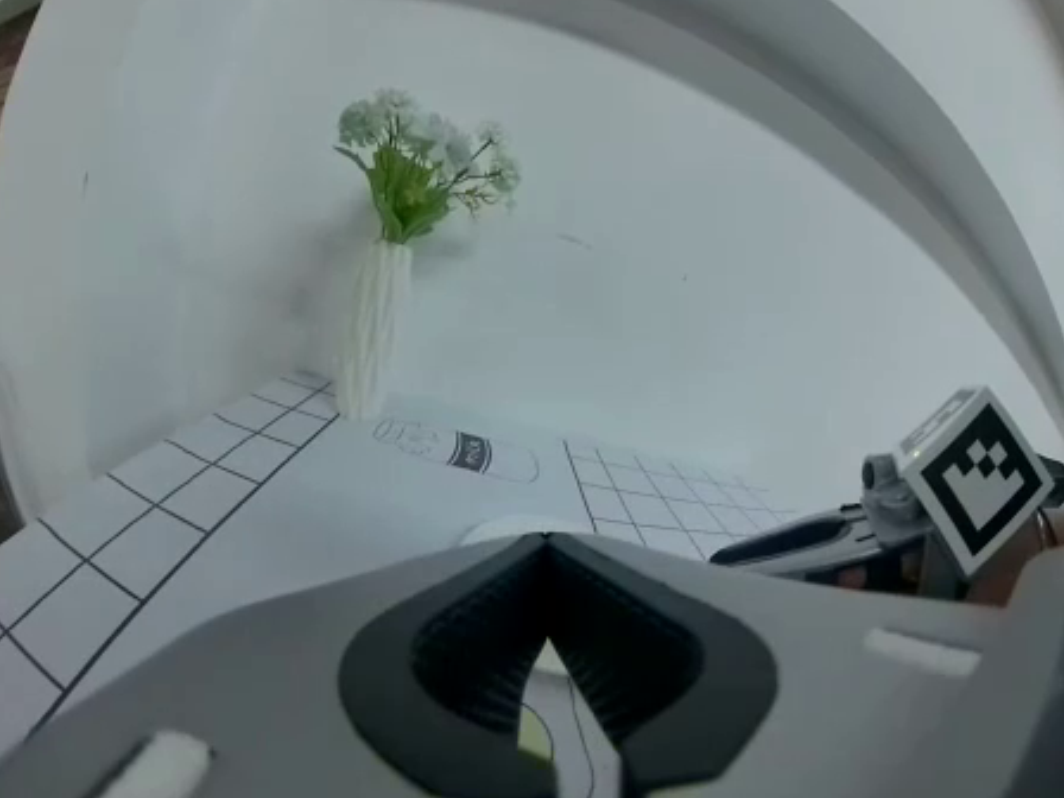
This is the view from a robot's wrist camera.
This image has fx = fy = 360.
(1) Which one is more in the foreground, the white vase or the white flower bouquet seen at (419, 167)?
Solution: It's the white flower bouquet.
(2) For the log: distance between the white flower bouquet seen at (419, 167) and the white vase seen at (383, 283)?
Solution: I'd say 13.0 centimeters.
